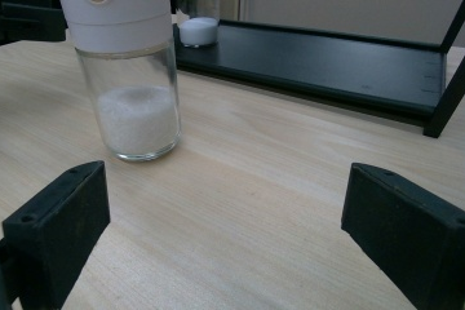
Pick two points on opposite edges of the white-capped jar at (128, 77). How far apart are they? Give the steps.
Real size ≈ 5.5 cm
Edge pixels: (86, 82), (176, 73)
Apparent size = √((176 - 86)² + (82 - 73)²) = 90 px
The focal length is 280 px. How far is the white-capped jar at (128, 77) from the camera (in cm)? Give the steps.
Distance from the camera = focal length × real size / apparent size = 280 × 5.5 / 90 = 17.1 cm
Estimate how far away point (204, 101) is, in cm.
28.1
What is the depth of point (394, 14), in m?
1.320
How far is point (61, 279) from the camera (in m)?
0.066
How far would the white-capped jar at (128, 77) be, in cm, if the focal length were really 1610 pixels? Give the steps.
Distance from the camera = focal length × real size / apparent size = 1610 × 5.5 / 90 = 98.4 cm
